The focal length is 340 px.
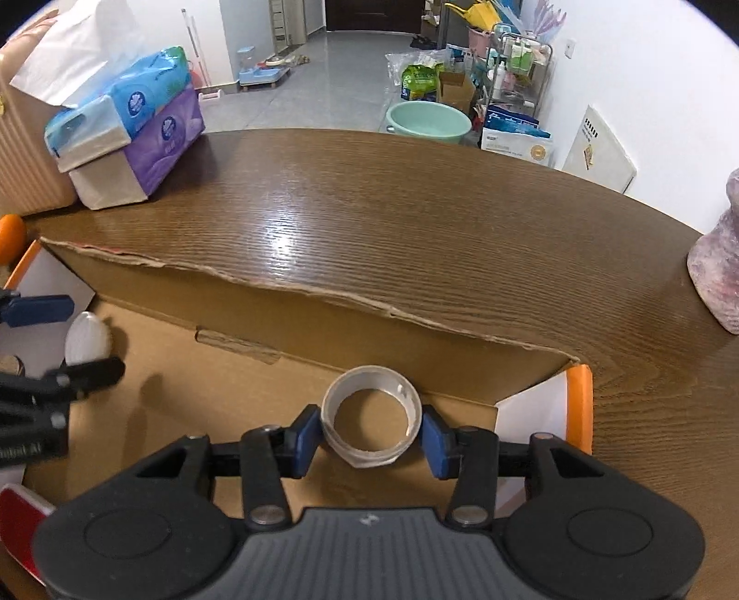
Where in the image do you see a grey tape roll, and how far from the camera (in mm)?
(372, 413), 170 mm

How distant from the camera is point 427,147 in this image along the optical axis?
0.934 ft

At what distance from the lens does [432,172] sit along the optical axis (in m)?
0.27

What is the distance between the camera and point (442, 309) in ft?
0.67

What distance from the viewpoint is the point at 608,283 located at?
8.52 inches

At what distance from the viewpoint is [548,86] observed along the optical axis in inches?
44.32

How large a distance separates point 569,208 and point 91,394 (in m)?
0.40

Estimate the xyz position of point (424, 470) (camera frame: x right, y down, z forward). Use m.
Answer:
(0.026, 0.067, 0.157)

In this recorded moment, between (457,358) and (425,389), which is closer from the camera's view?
(457,358)

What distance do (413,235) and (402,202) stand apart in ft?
0.12

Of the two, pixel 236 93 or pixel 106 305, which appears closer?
pixel 106 305

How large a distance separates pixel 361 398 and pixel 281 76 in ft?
9.43

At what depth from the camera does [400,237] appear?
0.23 meters

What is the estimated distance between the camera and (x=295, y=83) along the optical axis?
2072 millimetres

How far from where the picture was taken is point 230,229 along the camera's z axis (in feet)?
0.77

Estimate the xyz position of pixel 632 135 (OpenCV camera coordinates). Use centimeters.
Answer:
(69.4, -52.4, 59.1)

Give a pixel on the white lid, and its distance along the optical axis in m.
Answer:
(86, 344), 0.167 m

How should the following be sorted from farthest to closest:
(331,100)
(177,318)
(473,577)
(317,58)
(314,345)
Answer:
(317,58) → (331,100) → (177,318) → (314,345) → (473,577)

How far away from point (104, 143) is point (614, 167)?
106.5 centimetres
